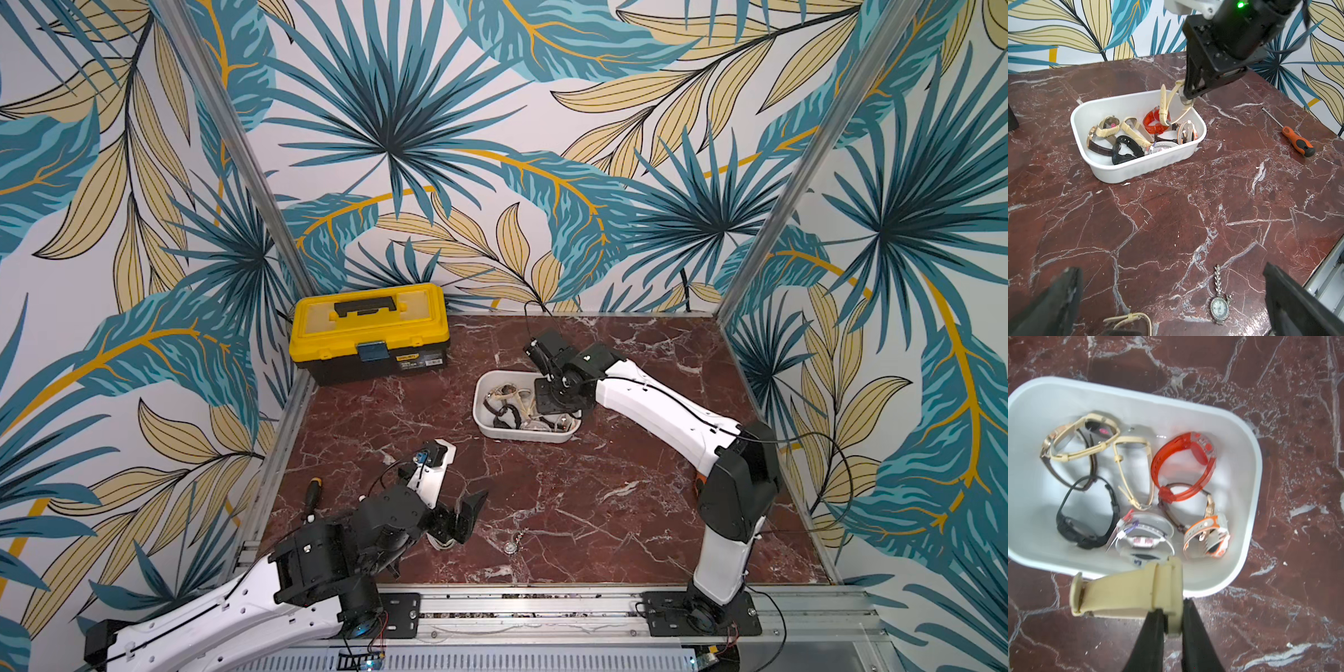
Prompt: How far is the round-faced silver watch @ (1218, 308) in front of your fingers, counting only the gripper's forward direction? Round it.
Response: 9 centimeters from the fingertips.

Prompt: how much sideways and how much vertical for the gripper to target the round-faced silver watch @ (1218, 308)
Round it.
Response: Needs 6 centimeters right and 20 centimeters down to point at the round-faced silver watch @ (1218, 308).

